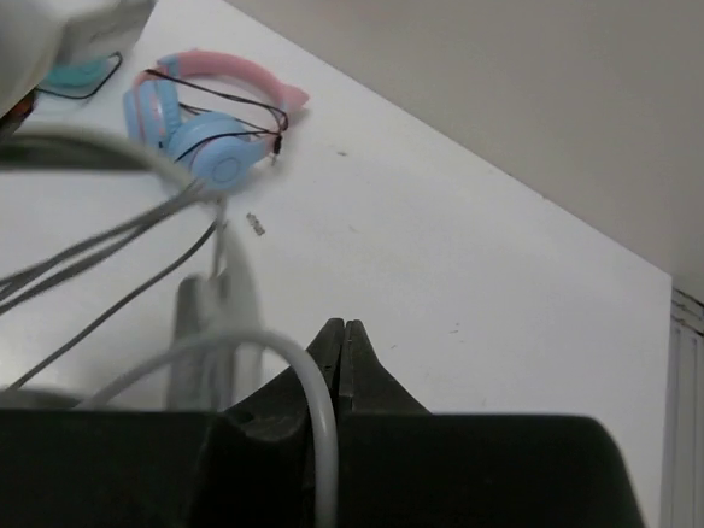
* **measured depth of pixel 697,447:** 23.3 inches.
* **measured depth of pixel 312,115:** 25.4 inches.
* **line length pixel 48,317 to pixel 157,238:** 4.8 inches.
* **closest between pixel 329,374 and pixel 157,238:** Pixel 329,374.
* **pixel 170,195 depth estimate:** 20.5 inches.
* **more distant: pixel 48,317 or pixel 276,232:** Pixel 276,232.
